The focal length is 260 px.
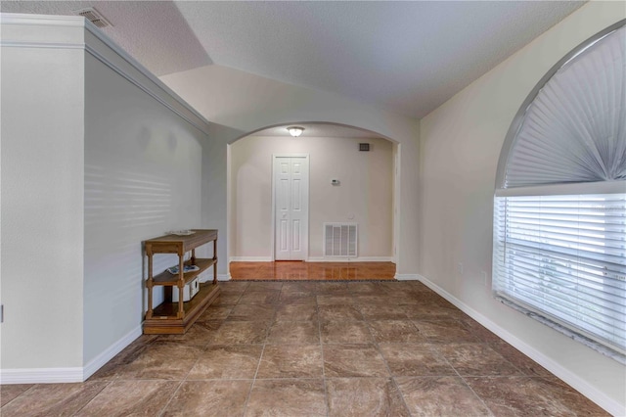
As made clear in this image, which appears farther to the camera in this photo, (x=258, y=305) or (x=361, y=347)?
(x=258, y=305)

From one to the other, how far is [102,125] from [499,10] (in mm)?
2943

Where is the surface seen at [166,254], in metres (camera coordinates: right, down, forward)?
(-1.56, 0.50, 2.78)

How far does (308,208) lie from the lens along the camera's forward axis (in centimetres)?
535

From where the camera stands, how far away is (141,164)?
2.34 meters

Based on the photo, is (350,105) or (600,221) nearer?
(600,221)

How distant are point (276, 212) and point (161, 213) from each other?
277 cm

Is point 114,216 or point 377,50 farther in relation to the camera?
point 377,50

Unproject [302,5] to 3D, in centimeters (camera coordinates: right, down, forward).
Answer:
(-9, -175, 225)

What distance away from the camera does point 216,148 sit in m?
3.89

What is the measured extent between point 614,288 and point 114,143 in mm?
3451

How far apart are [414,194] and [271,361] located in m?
3.12

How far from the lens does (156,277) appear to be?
100 inches

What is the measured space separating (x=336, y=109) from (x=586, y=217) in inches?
120

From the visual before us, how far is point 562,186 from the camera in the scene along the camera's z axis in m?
1.81

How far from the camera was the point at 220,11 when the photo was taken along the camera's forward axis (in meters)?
2.54

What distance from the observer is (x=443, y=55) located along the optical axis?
245 centimetres

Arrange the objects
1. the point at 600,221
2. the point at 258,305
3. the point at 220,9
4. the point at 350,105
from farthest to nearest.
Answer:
1. the point at 350,105
2. the point at 258,305
3. the point at 220,9
4. the point at 600,221

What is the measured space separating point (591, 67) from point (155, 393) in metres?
3.47

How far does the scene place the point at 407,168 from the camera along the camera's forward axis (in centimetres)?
405

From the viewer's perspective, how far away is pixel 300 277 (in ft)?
13.7

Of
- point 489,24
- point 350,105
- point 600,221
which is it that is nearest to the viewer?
point 600,221

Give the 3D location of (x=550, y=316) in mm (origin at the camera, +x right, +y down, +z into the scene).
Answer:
(1726, 787, 1899)
